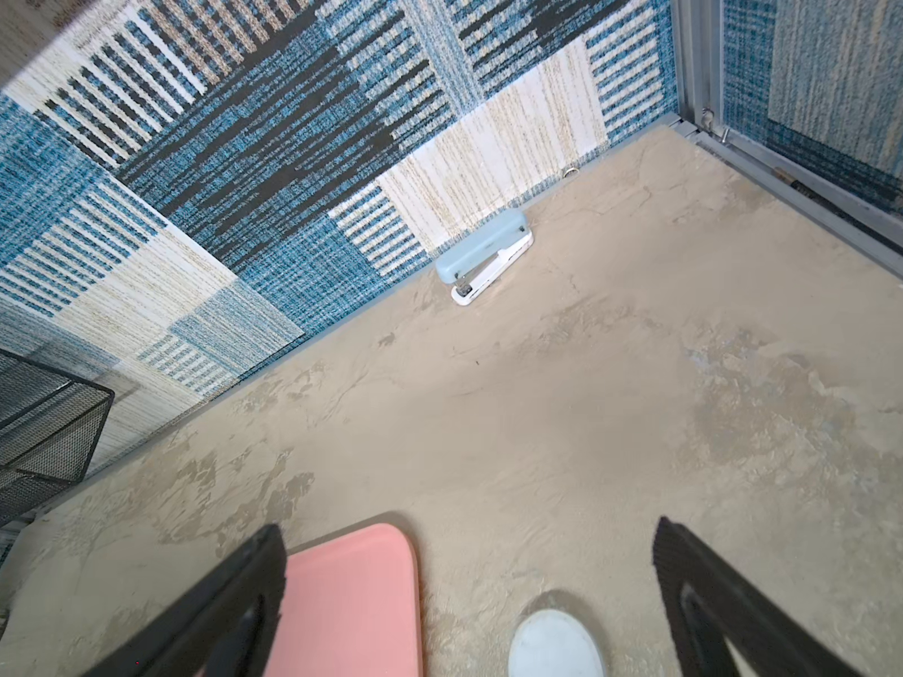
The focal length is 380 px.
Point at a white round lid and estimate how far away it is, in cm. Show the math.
Location: (555, 645)
Edges: (511, 642), (596, 642)
Size in pixels = 596 - 511 = 85 px
True size: about 4.9 cm
Depth = focal length * true size / size in pixels = 380 * 4.9 / 85 = 21.9 cm
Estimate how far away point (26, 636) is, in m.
0.465
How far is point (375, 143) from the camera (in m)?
0.416
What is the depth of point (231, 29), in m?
0.330
